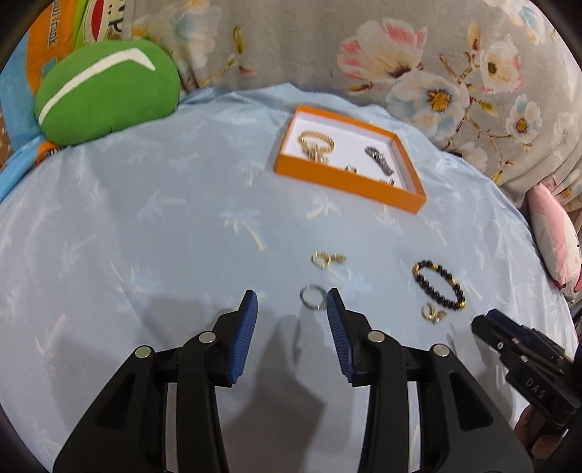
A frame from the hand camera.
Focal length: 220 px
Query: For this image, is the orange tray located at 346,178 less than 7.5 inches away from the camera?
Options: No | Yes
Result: No
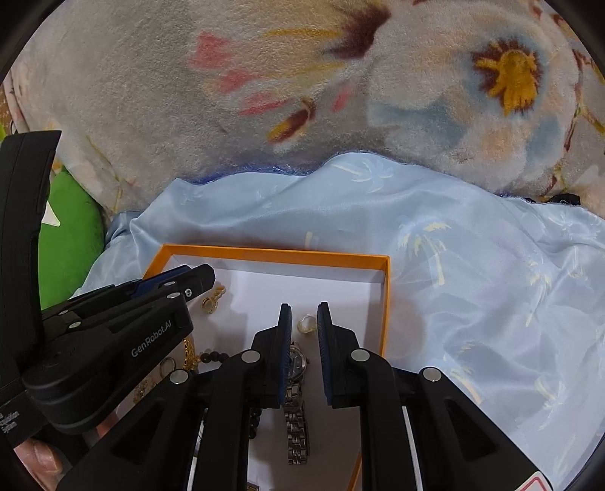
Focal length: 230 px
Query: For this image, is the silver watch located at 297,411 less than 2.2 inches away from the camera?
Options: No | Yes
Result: No
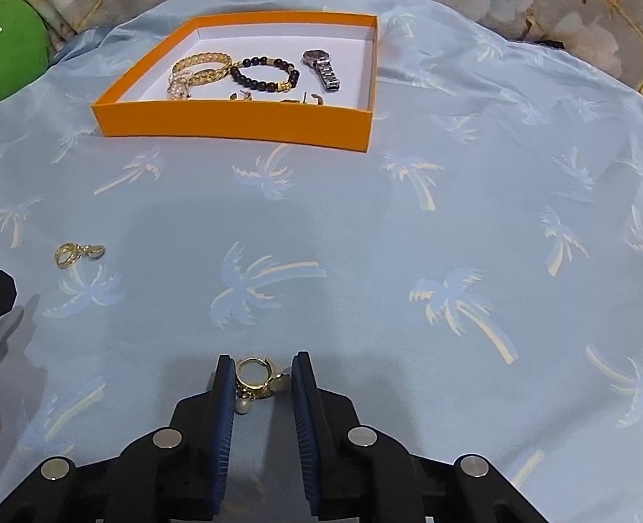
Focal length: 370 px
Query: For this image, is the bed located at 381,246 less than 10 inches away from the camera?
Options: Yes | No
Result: Yes
